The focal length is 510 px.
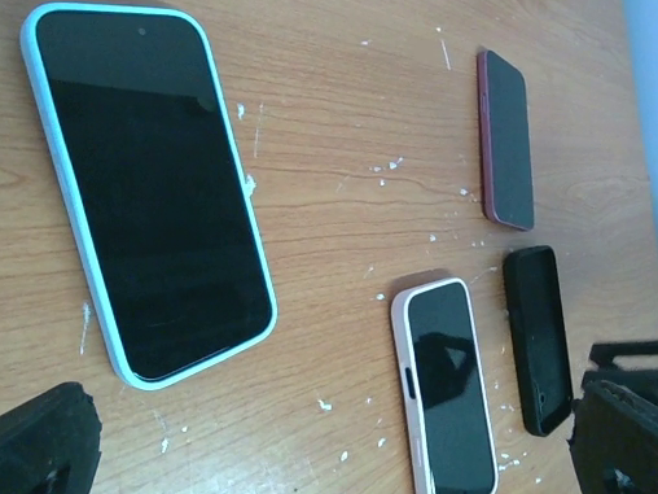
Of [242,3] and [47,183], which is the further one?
[242,3]

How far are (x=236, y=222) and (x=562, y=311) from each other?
0.350m

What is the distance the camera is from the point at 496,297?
0.402 meters

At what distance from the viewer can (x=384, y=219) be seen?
316mm

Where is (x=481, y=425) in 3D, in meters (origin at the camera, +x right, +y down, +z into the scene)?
(0.104, 0.122, 0.351)

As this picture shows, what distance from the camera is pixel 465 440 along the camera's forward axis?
33.6cm

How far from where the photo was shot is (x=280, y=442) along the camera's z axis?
0.820 ft

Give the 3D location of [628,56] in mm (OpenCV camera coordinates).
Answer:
(430, -273, 711)

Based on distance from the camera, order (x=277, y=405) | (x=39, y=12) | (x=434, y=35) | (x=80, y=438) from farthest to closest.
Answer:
(x=434, y=35) → (x=277, y=405) → (x=39, y=12) → (x=80, y=438)

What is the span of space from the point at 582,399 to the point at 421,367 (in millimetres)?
226

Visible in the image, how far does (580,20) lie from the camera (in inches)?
23.30

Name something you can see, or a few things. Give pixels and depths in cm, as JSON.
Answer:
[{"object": "light-blue-cased phone", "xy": [152, 188], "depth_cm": 20.5}, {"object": "dark red phone", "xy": [507, 140], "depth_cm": 41.9}]

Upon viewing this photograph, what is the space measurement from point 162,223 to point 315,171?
100mm

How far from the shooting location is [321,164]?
284 mm

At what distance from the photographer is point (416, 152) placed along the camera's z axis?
0.345 m

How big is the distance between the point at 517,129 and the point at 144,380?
366 mm

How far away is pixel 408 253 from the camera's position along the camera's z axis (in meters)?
0.330

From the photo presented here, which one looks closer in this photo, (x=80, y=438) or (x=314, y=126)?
(x=80, y=438)
